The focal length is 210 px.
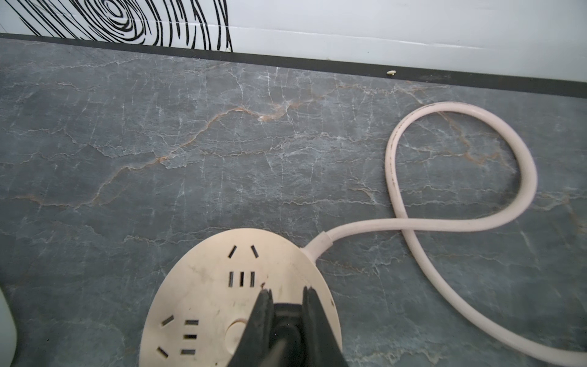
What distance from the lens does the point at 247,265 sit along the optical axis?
11.9cm

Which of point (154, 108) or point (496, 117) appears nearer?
point (496, 117)

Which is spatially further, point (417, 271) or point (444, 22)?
point (444, 22)

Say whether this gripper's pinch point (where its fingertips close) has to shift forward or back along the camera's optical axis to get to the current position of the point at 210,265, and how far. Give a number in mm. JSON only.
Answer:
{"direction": "forward", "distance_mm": 25}

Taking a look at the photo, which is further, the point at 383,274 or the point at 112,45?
the point at 112,45

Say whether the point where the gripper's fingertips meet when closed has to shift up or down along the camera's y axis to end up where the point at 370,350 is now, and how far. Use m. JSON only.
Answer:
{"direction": "down", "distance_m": 0.045}

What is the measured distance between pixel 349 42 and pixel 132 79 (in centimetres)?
23.7

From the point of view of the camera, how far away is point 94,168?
0.188 m

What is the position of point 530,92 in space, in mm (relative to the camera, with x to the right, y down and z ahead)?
(210, -72, 177)

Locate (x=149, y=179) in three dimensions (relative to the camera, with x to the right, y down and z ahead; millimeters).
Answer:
(-120, -2, 179)

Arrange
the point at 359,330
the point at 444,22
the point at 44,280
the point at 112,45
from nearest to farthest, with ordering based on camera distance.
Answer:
the point at 359,330 → the point at 44,280 → the point at 444,22 → the point at 112,45

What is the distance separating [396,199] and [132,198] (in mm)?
213

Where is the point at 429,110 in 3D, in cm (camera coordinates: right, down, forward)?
(12.0, -5.7, 17.3)

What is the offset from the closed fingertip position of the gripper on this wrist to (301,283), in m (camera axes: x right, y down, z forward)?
(0.007, 0.001, 0.018)

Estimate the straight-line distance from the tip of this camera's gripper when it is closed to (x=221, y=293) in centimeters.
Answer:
4.3

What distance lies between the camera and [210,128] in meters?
0.192

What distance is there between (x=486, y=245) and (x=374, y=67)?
6.97 inches

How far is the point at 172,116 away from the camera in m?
0.201

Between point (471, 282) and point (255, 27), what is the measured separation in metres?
0.286

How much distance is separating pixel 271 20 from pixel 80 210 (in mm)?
246

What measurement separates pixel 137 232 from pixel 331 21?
0.830ft

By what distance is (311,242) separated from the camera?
14.8cm

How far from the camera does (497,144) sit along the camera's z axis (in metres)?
0.163

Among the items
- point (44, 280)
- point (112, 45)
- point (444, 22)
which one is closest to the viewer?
point (44, 280)

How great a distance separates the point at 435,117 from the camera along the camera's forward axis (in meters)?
0.176

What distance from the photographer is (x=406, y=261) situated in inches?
5.52

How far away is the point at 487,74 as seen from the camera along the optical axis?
0.684 ft
